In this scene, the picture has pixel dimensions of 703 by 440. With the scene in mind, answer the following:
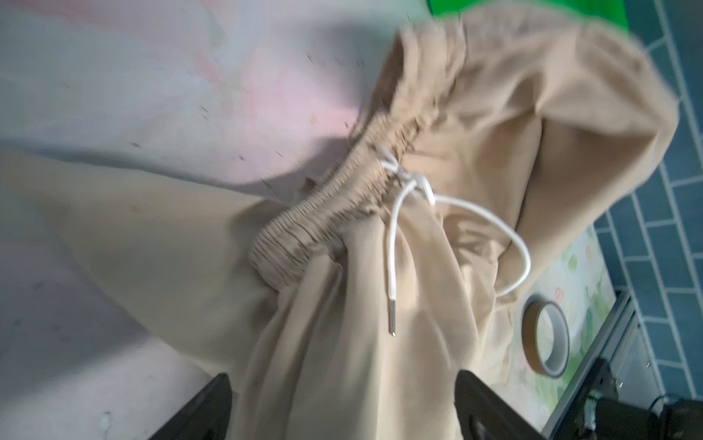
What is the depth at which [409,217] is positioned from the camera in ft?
0.625

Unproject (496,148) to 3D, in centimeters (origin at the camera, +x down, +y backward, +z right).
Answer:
(-7.1, -20.8, 13.0)

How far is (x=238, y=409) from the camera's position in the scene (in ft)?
0.390

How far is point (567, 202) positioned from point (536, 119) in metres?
0.067

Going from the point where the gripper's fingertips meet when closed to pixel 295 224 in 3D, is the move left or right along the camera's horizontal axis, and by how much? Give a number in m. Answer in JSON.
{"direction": "left", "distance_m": 0.028}

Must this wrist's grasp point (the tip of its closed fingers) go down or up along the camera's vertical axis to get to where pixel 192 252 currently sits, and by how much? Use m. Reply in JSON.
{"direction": "up", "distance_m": 0.043}

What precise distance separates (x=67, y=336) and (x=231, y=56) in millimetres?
194

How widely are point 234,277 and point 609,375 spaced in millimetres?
622

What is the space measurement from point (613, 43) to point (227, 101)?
0.844 ft

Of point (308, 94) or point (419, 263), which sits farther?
point (308, 94)

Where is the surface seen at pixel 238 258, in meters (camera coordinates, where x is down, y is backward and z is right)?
(0.012, -0.154, -0.065)

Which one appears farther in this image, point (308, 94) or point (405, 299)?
point (308, 94)

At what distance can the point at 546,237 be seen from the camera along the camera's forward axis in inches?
8.62

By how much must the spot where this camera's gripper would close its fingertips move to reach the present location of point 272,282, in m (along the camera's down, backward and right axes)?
(-0.027, -0.051, -0.040)

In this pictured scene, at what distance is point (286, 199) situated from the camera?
193 mm

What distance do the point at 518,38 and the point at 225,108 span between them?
20.2 cm

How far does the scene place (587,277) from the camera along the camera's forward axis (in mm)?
455

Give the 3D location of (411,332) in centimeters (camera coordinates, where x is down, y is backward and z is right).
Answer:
(6.0, -16.9, 4.7)

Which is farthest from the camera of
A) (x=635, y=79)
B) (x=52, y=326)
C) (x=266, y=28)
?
(x=266, y=28)

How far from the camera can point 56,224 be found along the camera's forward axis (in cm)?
12.4

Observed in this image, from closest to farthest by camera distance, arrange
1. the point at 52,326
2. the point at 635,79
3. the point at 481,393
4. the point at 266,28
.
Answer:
1. the point at 481,393
2. the point at 52,326
3. the point at 635,79
4. the point at 266,28

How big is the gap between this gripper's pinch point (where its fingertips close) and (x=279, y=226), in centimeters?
8.5

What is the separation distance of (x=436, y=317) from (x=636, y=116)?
177mm

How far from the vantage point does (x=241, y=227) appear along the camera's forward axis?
0.530ft

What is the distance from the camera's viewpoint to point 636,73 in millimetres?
156

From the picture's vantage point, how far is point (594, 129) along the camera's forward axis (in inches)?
6.74

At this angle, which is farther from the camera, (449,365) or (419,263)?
(419,263)
